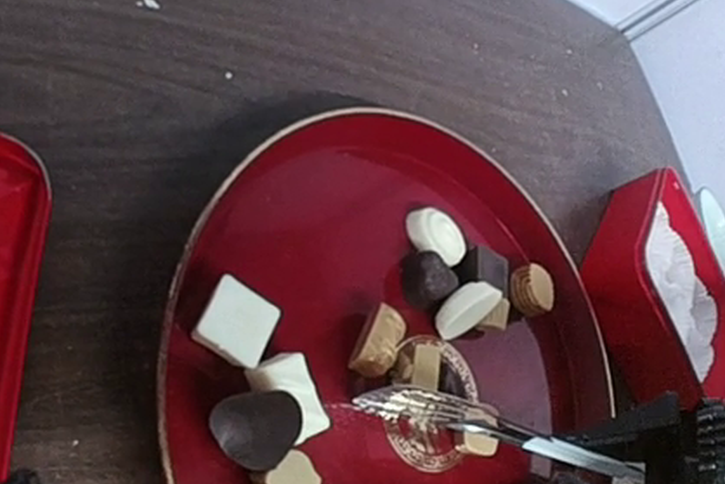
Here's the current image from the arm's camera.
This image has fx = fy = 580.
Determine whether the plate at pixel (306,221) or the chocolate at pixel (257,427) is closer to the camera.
the chocolate

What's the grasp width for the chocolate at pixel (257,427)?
approximately 3.1 cm

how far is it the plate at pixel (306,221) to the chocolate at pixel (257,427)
approximately 10.7 cm

